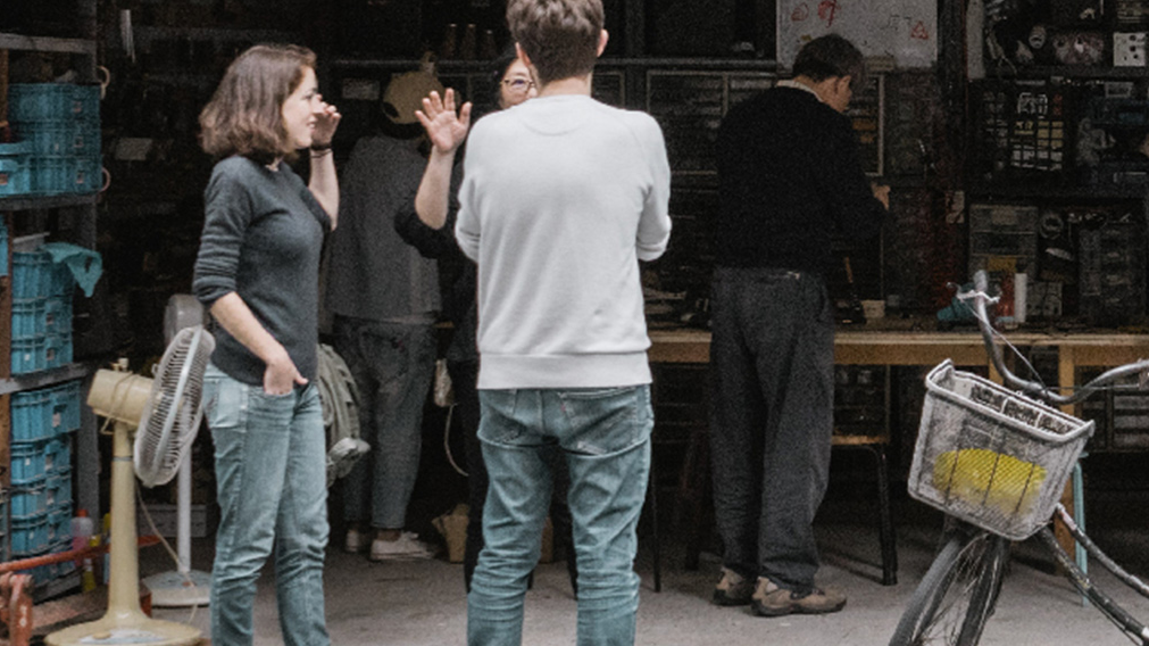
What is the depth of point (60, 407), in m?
6.90
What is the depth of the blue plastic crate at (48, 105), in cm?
674.2
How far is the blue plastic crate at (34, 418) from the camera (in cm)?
669.5
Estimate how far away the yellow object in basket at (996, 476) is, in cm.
480.1
